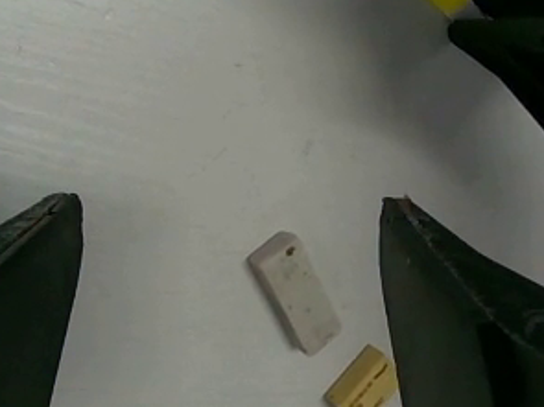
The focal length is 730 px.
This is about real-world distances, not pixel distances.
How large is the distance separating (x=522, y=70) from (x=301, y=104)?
0.09m

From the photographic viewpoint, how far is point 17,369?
0.11 metres

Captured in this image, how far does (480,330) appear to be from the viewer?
8.4 cm

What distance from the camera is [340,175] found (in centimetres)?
31.3

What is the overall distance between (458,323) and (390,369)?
26.3 centimetres

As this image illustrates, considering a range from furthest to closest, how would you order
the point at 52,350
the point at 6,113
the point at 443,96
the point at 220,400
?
the point at 443,96 → the point at 220,400 → the point at 6,113 → the point at 52,350

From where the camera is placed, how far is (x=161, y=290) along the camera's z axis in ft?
0.93

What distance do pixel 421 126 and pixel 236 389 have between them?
0.14 m

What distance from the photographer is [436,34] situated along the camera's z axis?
1.050 feet

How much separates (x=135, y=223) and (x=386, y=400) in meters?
0.16

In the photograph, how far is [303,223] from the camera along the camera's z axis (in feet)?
1.02

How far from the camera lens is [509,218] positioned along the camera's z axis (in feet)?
1.26

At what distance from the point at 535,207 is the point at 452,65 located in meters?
0.11

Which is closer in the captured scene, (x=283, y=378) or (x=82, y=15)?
(x=82, y=15)

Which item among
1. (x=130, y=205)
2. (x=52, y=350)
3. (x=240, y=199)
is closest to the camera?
(x=52, y=350)

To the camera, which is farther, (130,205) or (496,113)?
(496,113)

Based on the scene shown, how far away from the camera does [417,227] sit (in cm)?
12.2

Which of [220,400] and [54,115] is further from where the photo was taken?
[220,400]

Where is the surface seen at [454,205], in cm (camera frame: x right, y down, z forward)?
(8.9, 0.0, 35.8)

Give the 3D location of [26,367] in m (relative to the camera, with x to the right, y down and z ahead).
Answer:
(-0.039, 0.026, 0.117)

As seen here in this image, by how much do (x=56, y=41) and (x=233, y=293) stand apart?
0.411 feet

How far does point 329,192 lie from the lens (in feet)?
1.03

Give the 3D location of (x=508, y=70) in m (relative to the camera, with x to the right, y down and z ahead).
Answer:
(0.099, -0.056, 0.302)
